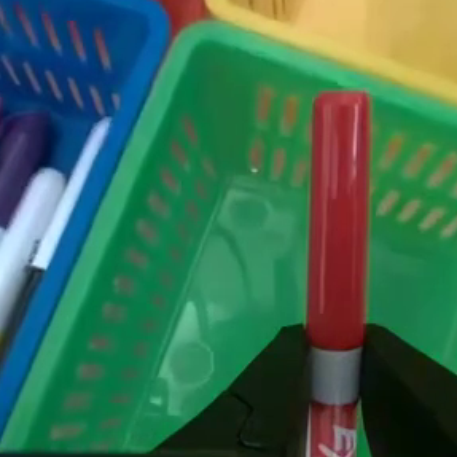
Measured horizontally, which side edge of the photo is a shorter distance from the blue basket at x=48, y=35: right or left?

left

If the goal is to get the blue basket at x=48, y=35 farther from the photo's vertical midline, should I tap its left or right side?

right

